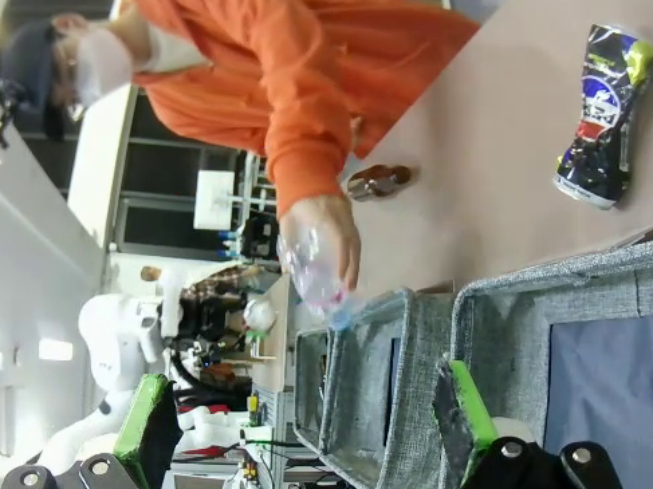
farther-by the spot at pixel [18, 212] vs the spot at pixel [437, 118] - 89.9 in
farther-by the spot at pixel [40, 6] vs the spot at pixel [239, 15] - 133.0 in
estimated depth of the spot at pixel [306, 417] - 38.5 in
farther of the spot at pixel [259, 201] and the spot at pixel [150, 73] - The spot at pixel [259, 201]
